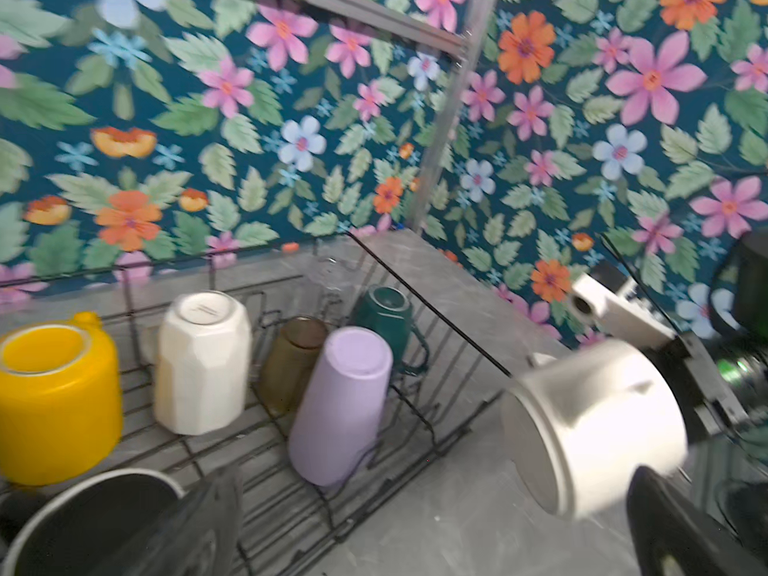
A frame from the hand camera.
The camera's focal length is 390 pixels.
Which lies at a greater distance from the gripper's fingertips, the dark green mug at <382, 310> or the white mug at <594, 423>? Answer in JSON. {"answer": "dark green mug"}
Which direction, right or left, would a robot push the white mug at <594, 423> to get it to the lilac tumbler? Answer in JSON. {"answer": "left"}
Which way in the image, up or down, should the robot move the lilac tumbler to put it at the dark green mug at <382, 310>? Answer in JSON. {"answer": "up"}
The white mug at <594, 423> stays put; to reach it, must the lilac tumbler move farther from the camera or closer to it? Answer in JSON. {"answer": "closer"}
